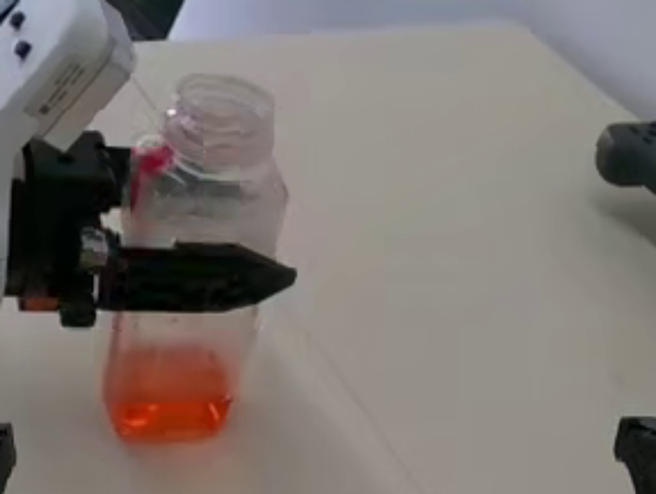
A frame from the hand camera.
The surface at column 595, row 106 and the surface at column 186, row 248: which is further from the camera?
surface at column 595, row 106
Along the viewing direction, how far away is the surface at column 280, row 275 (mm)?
344
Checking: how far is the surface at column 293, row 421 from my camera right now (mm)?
417
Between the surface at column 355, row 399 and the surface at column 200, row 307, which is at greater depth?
surface at column 355, row 399
